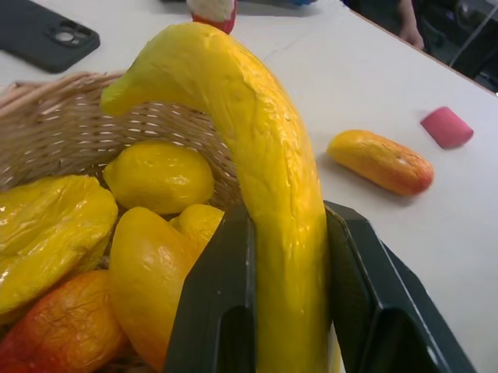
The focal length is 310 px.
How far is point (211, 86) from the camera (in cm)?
9.3
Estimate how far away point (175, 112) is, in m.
0.219
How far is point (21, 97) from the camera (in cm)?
16.2
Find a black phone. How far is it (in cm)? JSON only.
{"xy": [47, 37], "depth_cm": 36.3}
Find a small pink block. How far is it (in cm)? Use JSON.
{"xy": [446, 127], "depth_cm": 42.4}
